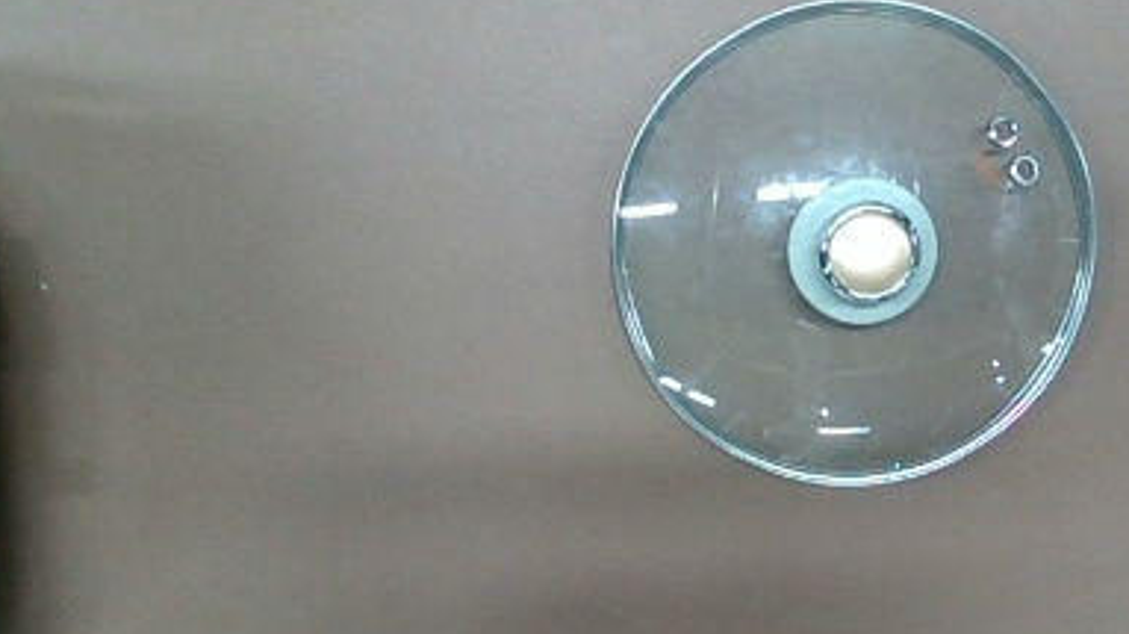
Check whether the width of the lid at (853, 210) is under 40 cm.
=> yes
